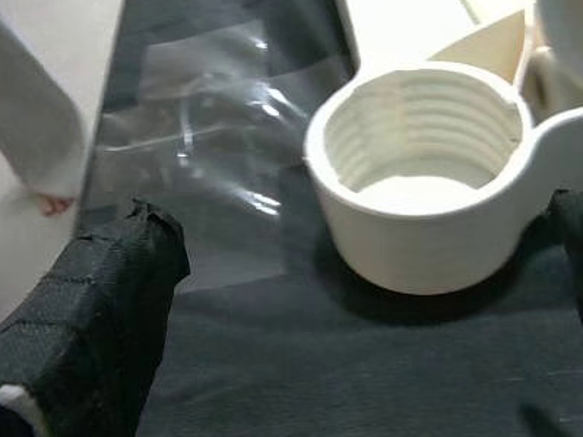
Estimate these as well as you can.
<question>Give me the depth of the point at column 361, row 408. Give it in centimeters. Answer in JSON.</question>
<answer>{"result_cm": 15}</answer>
<question>Which one is less deep in the scene, the point at column 347, row 200 or the point at column 344, row 146? Answer in JSON.</question>
<answer>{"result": "point at column 347, row 200"}</answer>
<question>How far are the point at column 211, row 3 and the point at column 344, row 94 from each other? Give it in centimeters. Answer in JSON.</question>
<answer>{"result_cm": 13}</answer>
<question>How far apart, point to point, are the point at column 366, row 237 and the point at column 344, row 146? Give it in centimeters. Answer in JSON.</question>
<answer>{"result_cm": 4}</answer>
<question>is the point at column 360, row 116 behind the point at column 366, row 237 depth-wise
Answer in JSON.</question>
<answer>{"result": true}</answer>
<question>Now determine: the point at column 344, row 94 or the point at column 211, row 3, which is farther from the camera? Answer in JSON.</question>
<answer>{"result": "point at column 211, row 3"}</answer>
